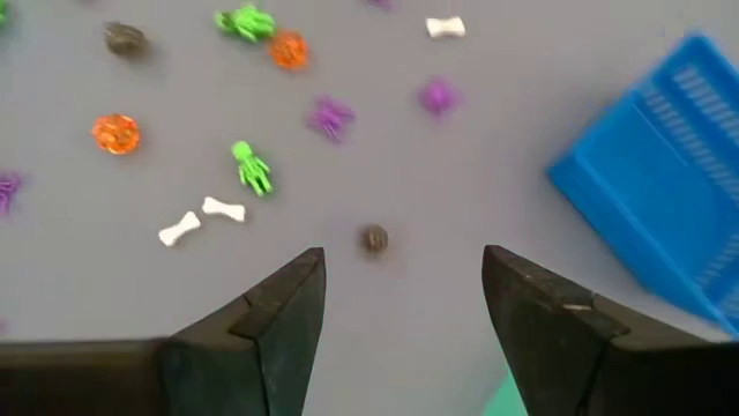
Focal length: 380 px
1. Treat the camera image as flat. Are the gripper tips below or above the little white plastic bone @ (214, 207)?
below
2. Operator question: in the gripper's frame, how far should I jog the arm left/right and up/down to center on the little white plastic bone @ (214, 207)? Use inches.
left 4.2 in / down 1.0 in
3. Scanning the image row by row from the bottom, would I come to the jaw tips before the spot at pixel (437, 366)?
no
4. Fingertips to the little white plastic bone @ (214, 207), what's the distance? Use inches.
6.5 in
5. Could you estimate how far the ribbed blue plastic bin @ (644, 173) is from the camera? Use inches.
10.6 in
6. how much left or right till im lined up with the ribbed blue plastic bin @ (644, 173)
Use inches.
right 7.5 in
